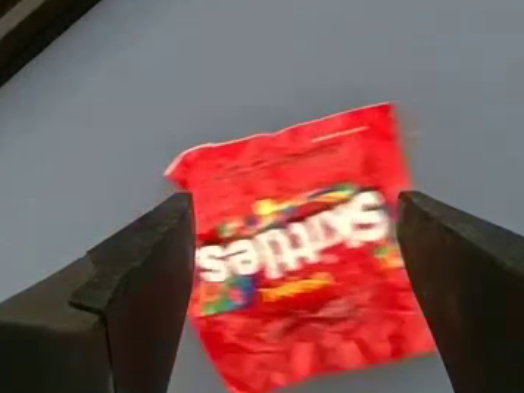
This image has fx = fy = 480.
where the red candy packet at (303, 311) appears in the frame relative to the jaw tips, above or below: below
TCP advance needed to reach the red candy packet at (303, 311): 0.6 inches
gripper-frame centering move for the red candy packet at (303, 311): right: 0.2 inches, then down: 1.5 inches
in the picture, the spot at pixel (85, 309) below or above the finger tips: below
